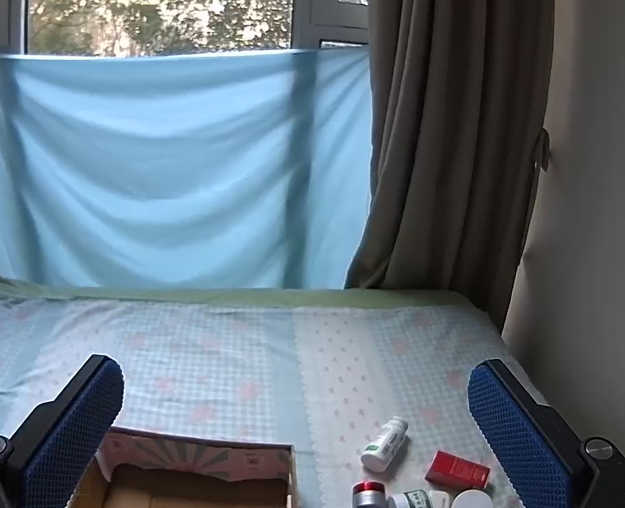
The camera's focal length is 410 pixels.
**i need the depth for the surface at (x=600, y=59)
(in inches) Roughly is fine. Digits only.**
28

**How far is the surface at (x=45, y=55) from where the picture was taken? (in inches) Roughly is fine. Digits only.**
36

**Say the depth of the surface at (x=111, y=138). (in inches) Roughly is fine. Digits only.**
41

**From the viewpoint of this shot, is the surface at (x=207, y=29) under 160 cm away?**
yep

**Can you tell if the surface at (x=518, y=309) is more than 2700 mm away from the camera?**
nope

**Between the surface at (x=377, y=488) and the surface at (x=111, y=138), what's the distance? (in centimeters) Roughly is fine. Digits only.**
108

